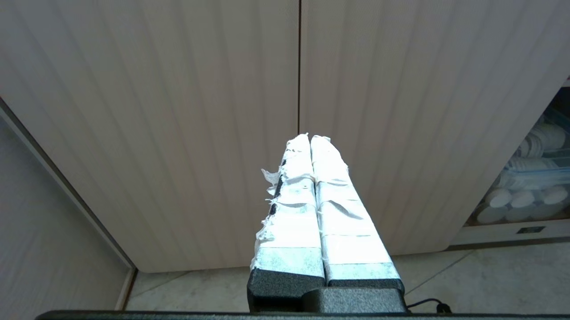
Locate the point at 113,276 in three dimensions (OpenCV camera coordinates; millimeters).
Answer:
(-447, 291, 755)

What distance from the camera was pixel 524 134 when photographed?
519 millimetres

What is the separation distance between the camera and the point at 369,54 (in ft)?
1.296

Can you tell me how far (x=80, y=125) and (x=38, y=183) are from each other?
20.0cm

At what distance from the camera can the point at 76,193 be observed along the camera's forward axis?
0.619 m

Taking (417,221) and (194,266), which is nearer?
(417,221)

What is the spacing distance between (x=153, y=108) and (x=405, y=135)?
0.409 m

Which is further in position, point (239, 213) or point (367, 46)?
point (239, 213)

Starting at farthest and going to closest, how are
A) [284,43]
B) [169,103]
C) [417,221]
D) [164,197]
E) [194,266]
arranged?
[194,266] > [417,221] > [164,197] > [169,103] > [284,43]

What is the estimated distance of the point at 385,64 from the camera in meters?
0.408

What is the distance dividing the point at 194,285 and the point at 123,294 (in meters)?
0.183

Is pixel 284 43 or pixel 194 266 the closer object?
pixel 284 43

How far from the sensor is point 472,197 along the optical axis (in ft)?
2.108

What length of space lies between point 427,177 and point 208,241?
1.657 feet

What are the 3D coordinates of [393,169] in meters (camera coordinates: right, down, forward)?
(0.207, 0.008, 0.561)

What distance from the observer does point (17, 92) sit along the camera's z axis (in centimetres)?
40.7

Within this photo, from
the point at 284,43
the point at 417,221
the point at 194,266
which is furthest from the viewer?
the point at 194,266

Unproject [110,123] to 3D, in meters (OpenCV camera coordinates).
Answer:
(-0.269, -0.063, 0.446)

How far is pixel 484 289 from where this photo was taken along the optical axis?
78.6cm

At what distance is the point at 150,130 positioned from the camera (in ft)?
1.507

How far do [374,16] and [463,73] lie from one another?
0.171 meters

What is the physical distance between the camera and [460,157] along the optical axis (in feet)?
1.805

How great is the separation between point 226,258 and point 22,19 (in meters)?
0.612
